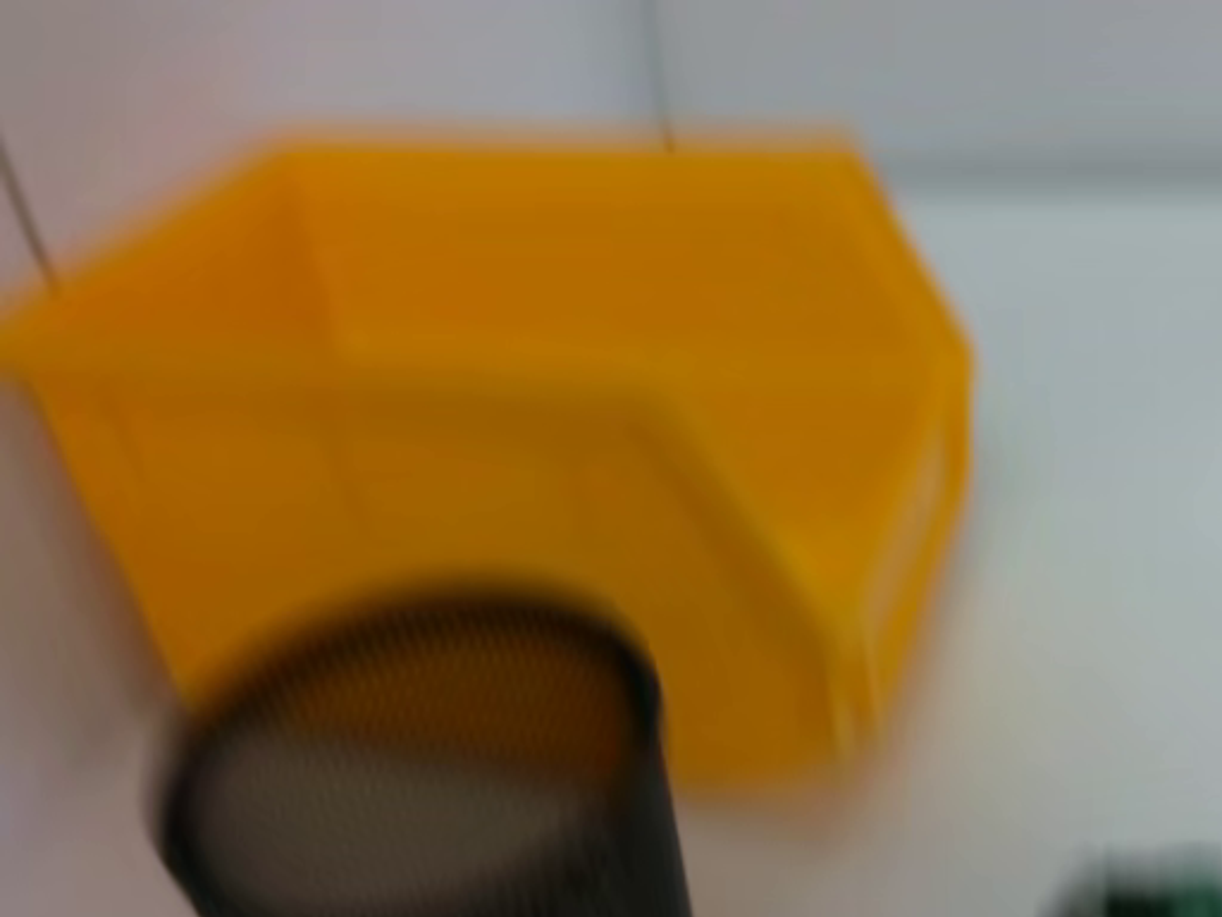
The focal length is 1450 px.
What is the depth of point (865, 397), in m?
0.42
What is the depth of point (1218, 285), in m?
0.59
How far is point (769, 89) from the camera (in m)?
0.72
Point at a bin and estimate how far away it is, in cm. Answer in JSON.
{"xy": [655, 383], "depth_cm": 29.6}
